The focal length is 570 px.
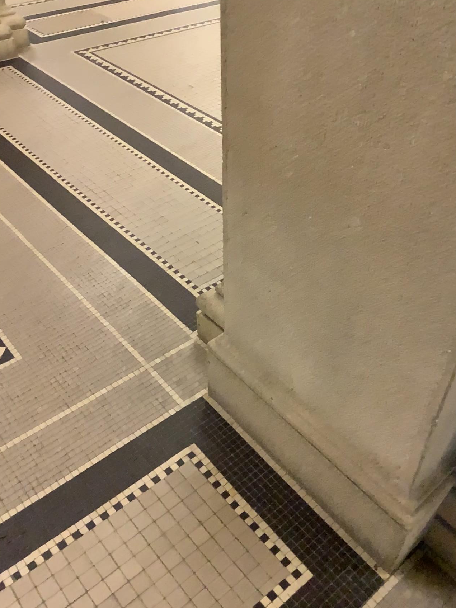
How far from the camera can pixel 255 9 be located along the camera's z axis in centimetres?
96

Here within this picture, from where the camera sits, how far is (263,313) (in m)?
1.38

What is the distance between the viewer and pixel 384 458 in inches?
48.6

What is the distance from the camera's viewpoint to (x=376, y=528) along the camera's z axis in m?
1.34

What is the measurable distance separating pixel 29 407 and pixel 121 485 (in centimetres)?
41

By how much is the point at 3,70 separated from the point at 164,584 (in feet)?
12.1

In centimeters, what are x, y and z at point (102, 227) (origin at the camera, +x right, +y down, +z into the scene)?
(-54, -33, 248)

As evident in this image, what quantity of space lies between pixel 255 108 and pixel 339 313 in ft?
1.42

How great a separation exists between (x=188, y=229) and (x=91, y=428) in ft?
3.46

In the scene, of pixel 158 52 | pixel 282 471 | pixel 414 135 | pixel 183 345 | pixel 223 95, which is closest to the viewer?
pixel 414 135

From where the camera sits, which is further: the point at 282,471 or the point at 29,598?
the point at 282,471

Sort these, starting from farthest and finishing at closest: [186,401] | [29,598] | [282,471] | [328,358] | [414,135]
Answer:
[186,401], [282,471], [29,598], [328,358], [414,135]

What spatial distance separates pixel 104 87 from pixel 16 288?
2.02 m

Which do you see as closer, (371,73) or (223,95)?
(371,73)

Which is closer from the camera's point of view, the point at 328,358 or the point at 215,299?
the point at 328,358

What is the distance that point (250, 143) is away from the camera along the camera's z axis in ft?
3.74

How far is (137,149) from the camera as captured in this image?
3.03 m

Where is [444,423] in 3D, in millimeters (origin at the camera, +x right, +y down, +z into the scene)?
(426, 236, 1126)

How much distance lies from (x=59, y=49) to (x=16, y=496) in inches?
144

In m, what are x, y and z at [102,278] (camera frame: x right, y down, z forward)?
(-0.49, -0.10, 2.22)

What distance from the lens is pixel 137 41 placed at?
14.2 feet

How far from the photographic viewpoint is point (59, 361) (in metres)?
1.89

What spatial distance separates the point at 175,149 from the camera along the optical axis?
3.02 meters
